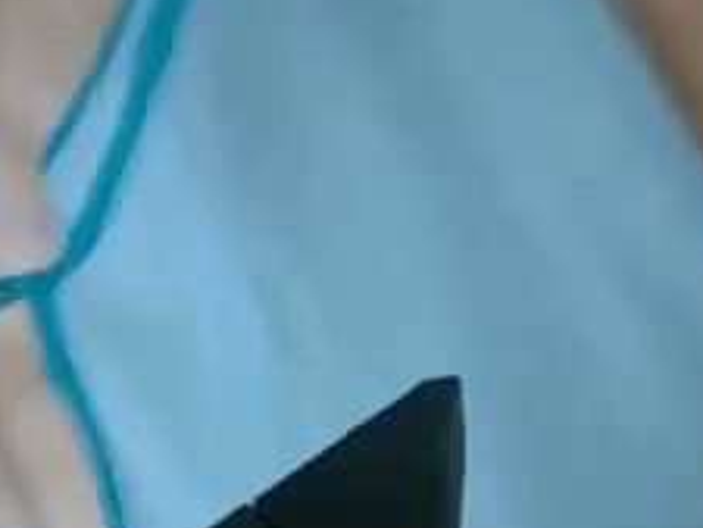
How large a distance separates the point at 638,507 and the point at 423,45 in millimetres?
84

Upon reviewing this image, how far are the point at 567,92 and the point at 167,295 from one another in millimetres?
143

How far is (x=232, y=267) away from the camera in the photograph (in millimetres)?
230

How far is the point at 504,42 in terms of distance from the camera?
6.08 inches

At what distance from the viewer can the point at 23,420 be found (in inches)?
13.78

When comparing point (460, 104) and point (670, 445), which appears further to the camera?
point (460, 104)

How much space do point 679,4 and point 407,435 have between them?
7.1cm

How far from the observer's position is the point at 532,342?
149mm

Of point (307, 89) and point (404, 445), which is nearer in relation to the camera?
point (404, 445)

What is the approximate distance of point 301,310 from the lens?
0.206m

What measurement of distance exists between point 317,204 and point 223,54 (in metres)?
0.053

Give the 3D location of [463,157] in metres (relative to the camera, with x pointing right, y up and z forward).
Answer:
(0.018, 0.017, 0.162)

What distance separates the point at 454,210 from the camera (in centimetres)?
16.4

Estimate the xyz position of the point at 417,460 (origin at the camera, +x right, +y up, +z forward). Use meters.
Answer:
(0.006, -0.016, 0.085)

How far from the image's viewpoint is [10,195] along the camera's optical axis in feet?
1.189

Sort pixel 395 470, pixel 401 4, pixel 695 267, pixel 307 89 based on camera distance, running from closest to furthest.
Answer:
pixel 395 470 < pixel 695 267 < pixel 401 4 < pixel 307 89

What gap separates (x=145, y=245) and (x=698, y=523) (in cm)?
17.9

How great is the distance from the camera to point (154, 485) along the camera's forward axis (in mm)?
265

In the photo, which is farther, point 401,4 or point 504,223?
point 401,4

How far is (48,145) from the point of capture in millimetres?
330

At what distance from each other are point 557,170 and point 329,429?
0.077 metres

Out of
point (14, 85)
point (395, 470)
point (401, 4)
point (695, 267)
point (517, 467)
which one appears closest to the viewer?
point (395, 470)

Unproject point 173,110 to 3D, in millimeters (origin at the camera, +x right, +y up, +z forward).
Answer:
(-41, 37, 256)
